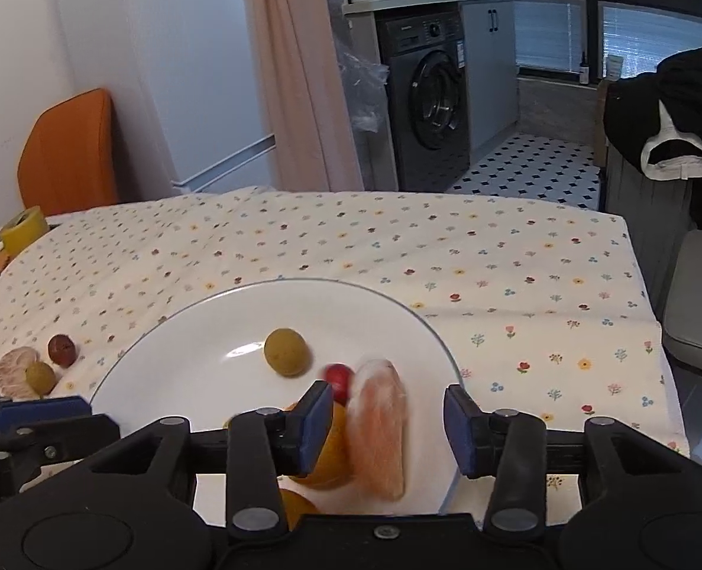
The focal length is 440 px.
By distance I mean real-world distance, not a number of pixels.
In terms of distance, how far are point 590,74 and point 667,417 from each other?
2.566 metres

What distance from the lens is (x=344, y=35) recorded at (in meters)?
1.312

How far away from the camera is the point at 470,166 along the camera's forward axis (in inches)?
84.11

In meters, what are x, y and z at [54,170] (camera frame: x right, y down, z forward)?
(-0.904, -0.342, 1.082)

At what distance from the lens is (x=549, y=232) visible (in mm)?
345

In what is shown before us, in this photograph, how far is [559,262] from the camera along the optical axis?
0.310 meters

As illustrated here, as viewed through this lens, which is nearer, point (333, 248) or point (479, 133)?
point (333, 248)

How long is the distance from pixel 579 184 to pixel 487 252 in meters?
1.889

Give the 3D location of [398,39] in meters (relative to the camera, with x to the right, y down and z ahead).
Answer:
(0.159, -0.904, 1.441)

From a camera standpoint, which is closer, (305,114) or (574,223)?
(574,223)

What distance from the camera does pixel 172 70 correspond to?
2.973ft

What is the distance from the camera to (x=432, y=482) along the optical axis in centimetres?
15.3

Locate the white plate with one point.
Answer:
[185,346]

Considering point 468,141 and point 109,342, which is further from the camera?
point 468,141

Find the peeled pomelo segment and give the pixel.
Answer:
[381, 429]

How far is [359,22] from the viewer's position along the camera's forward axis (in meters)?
1.345

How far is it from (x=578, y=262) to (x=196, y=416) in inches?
11.40

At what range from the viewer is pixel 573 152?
85.80 inches

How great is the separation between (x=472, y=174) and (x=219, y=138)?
1405 millimetres
